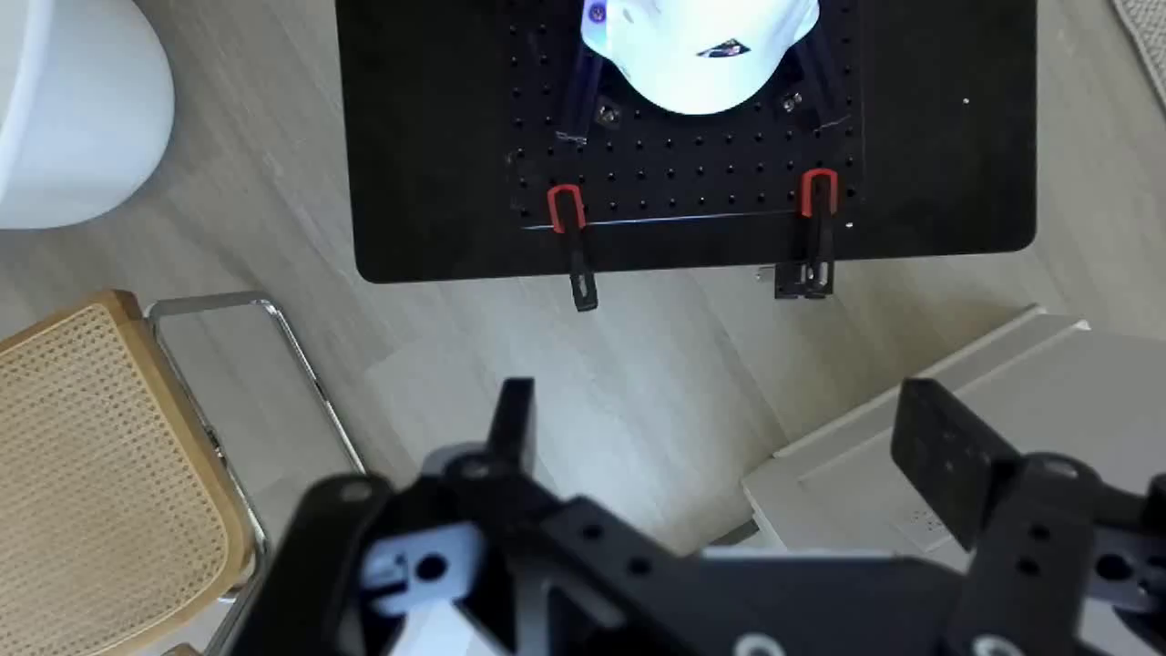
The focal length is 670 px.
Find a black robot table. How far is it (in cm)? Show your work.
Position in the image: (427, 181)
Edges: (347, 155), (1036, 155)
Span in pixels = 1036 - 347 = 689 px
Physical span ~ 60.4 cm
Depth = focal length * physical span / span in pixels = 670 * 60.4 / 689 = 58.7 cm
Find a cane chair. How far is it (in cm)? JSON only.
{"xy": [100, 491], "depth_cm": 95.7}
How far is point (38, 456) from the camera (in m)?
0.956
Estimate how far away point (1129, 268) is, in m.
1.349
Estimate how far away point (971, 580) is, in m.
0.078
